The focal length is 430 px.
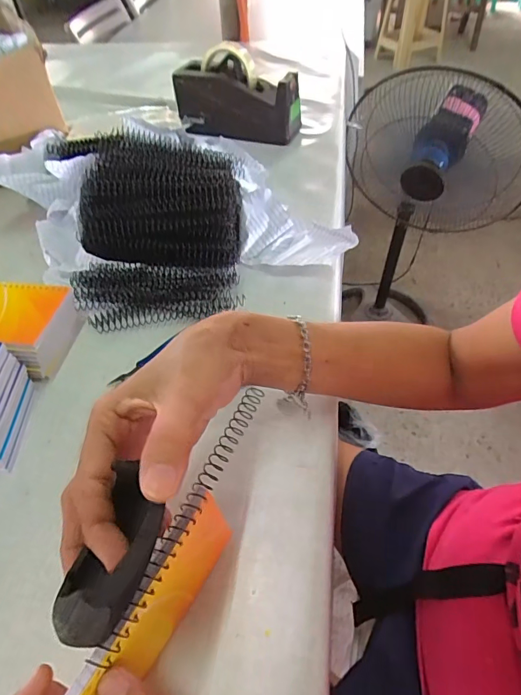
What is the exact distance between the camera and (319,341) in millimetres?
311

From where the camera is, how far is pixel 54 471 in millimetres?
342

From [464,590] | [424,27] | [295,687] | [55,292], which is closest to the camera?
[295,687]

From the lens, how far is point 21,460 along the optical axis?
1.143 ft

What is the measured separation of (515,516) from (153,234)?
0.432 meters

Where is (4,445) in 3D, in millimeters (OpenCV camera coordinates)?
(-201, 77, 334)

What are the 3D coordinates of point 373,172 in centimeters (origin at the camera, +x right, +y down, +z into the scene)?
(26.4, -40.9, 99.5)

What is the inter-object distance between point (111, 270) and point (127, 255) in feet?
0.080

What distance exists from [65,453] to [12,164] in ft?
1.231

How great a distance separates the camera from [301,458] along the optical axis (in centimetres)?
34.1

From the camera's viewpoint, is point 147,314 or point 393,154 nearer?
point 147,314

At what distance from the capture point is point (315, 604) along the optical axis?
0.278m

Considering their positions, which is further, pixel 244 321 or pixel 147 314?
pixel 147 314

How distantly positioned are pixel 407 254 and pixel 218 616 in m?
1.513

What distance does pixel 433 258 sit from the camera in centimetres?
152.5

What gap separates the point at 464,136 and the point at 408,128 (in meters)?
0.127

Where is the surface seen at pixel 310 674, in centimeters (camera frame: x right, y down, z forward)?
(3.0, 19.5, 25.4)

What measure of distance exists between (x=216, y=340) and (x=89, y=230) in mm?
275

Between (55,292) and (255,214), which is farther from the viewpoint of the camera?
(255,214)

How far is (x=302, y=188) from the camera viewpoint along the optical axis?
1.938 ft

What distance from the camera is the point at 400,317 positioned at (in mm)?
1405

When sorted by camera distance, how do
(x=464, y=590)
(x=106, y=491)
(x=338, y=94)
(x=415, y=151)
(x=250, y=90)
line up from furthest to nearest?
(x=415, y=151) → (x=338, y=94) → (x=250, y=90) → (x=464, y=590) → (x=106, y=491)

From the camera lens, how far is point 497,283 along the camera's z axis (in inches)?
60.17
